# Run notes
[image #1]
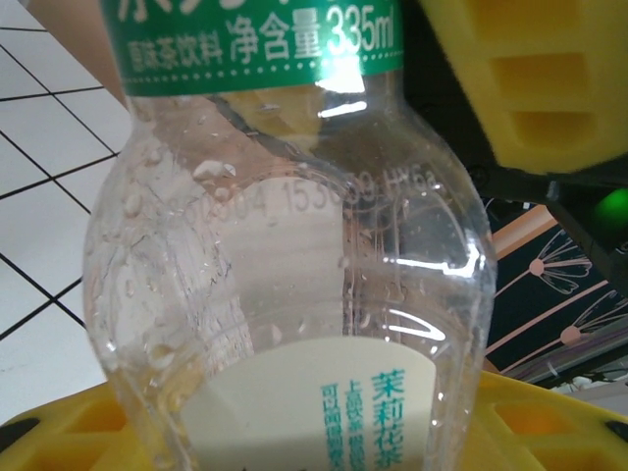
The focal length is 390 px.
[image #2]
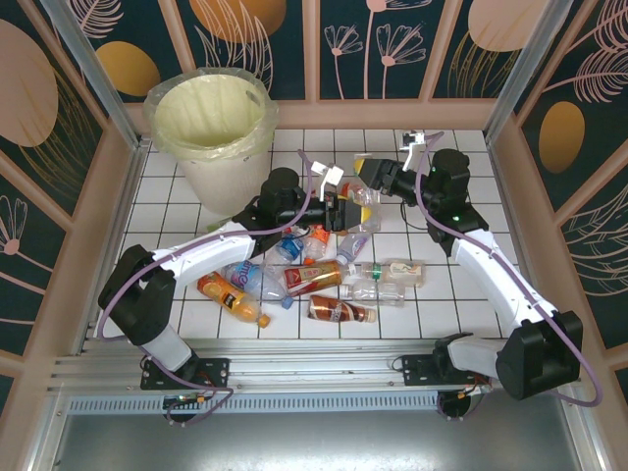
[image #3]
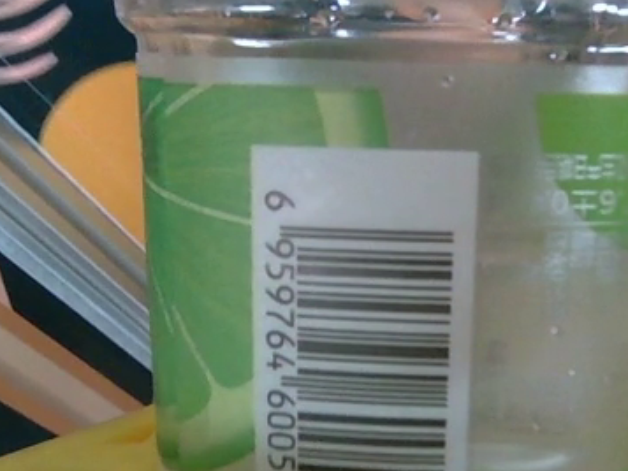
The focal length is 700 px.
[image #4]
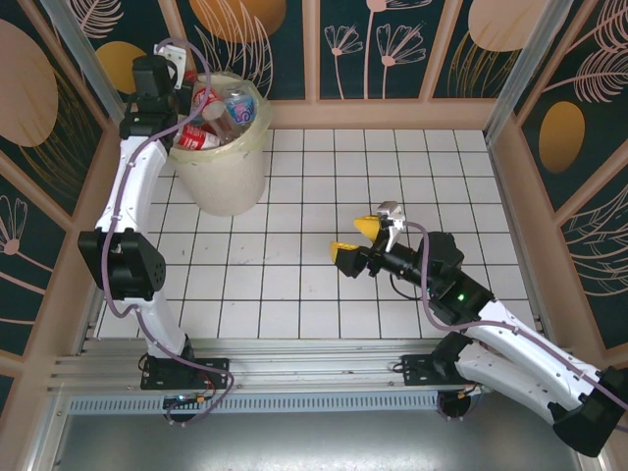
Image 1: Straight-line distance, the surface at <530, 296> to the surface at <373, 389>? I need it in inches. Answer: 26.7 in or so.
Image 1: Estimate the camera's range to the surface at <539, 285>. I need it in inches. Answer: Close to 24.2 in.
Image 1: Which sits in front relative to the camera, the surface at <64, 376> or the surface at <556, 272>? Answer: Closer: the surface at <64, 376>
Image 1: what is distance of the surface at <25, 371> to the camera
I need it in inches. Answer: I'd estimate 11.1 in.
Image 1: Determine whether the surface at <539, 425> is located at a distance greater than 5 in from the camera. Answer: no
